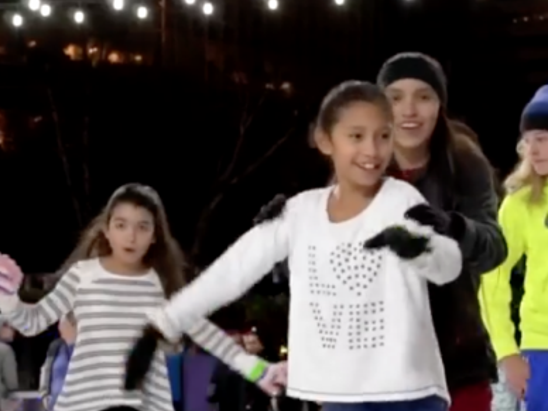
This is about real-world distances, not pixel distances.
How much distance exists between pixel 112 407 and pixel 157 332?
0.62m

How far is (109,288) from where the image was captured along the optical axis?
5464mm

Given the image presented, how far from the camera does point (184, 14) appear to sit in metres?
67.0

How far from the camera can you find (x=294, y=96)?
151 feet

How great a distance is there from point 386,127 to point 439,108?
0.58 meters

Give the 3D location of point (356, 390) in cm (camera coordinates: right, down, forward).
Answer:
(19, 43, 404)

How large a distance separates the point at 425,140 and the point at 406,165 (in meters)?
0.09

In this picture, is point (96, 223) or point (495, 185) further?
point (96, 223)

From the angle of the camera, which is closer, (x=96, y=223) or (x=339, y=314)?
(x=339, y=314)

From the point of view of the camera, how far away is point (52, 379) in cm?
1216

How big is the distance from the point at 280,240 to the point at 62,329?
6.26ft

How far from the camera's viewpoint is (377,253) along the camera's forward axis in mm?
4149

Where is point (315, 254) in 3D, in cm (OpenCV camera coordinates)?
(10, 12, 421)

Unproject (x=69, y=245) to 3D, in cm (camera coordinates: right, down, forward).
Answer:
(-488, 95, 4225)

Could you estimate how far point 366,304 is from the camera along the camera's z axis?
412 centimetres

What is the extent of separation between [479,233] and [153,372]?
144 cm

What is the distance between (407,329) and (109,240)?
1687 millimetres

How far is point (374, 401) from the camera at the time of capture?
4049 millimetres

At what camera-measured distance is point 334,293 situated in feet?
13.6

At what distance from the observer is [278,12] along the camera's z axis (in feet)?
234
